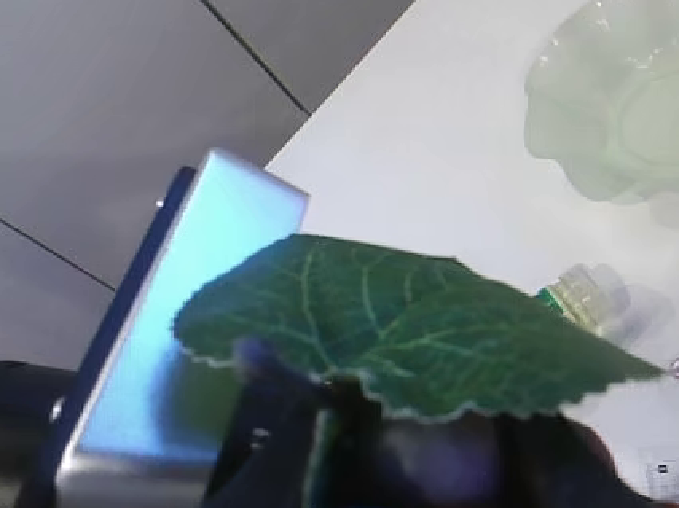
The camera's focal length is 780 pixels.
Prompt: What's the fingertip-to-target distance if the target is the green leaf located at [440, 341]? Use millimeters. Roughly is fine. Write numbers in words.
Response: Twenty-eight millimetres

